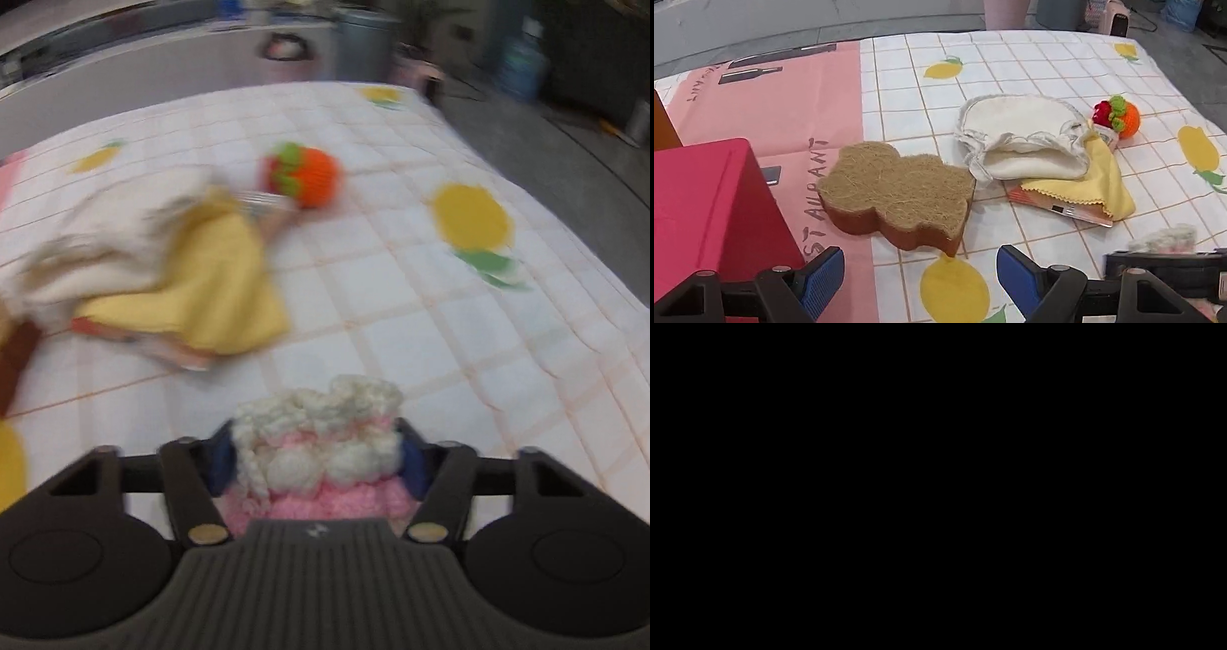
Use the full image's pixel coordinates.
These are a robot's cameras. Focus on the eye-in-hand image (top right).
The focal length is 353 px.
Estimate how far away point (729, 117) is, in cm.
37.6
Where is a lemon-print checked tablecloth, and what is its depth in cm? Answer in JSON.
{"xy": [1012, 66], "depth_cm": 44.9}
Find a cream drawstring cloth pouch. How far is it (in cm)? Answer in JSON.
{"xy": [1017, 141], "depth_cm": 27.9}
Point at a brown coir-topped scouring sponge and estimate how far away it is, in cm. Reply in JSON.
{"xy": [898, 195], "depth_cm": 25.6}
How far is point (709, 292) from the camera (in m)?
0.07
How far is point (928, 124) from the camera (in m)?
0.36
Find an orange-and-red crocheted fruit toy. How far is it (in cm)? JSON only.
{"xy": [1118, 116], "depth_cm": 32.4}
